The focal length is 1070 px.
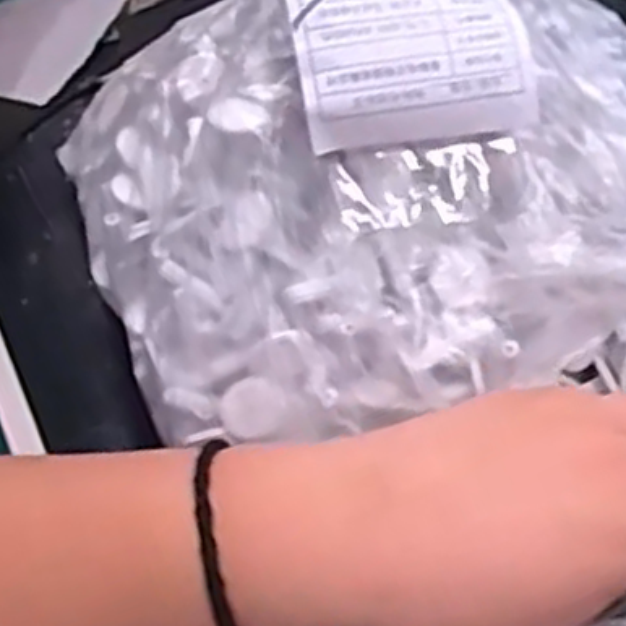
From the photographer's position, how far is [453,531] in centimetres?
27.9

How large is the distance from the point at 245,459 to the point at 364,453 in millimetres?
32

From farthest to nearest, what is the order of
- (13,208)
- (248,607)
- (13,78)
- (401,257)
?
(13,78) > (13,208) > (401,257) > (248,607)

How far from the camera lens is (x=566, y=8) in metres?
0.391

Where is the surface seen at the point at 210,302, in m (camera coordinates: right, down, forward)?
(-0.032, -0.004, 0.346)

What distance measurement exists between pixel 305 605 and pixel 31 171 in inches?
11.71

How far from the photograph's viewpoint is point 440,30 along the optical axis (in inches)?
13.00

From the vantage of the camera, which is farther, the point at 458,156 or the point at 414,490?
the point at 458,156

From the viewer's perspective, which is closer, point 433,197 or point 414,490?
point 414,490

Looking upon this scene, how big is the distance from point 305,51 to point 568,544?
16.6cm

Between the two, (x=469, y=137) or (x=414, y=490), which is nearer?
(x=414, y=490)

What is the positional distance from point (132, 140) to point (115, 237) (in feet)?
0.117

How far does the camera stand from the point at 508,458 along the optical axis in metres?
0.288

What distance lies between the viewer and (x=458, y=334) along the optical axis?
336 millimetres

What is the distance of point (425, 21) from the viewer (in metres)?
0.331

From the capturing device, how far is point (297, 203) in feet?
1.158

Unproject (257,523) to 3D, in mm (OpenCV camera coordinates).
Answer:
(-14, 54, 283)

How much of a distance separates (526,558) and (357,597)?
4.5 centimetres

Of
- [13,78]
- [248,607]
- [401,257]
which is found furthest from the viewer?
[13,78]

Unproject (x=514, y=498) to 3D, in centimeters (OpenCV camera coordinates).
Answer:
(5.3, 4.9, 28.0)

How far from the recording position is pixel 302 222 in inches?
14.06

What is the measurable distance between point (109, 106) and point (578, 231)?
0.194m

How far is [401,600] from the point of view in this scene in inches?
11.09
